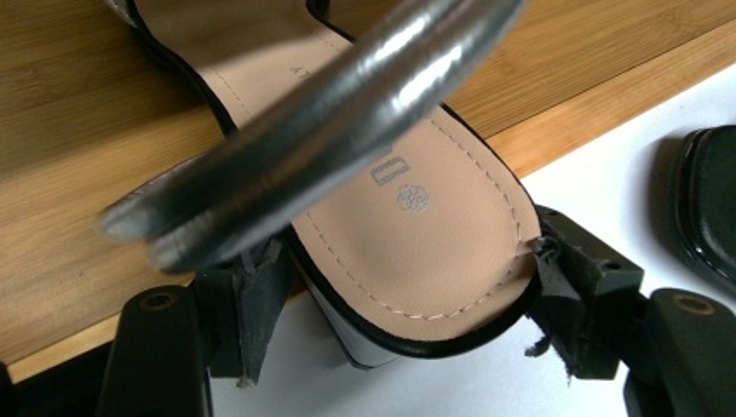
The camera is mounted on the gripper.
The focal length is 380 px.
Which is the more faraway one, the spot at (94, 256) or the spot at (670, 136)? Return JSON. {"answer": "spot at (670, 136)"}
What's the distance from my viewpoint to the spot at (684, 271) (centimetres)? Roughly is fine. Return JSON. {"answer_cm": 15}
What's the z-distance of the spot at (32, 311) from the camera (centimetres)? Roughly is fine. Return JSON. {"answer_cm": 11}
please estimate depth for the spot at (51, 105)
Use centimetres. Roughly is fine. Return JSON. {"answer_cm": 14}
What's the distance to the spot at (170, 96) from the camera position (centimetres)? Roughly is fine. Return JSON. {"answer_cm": 14}
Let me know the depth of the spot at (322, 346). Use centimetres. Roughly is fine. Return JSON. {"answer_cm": 12}
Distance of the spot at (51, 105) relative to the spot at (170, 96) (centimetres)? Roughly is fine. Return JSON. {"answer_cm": 4}
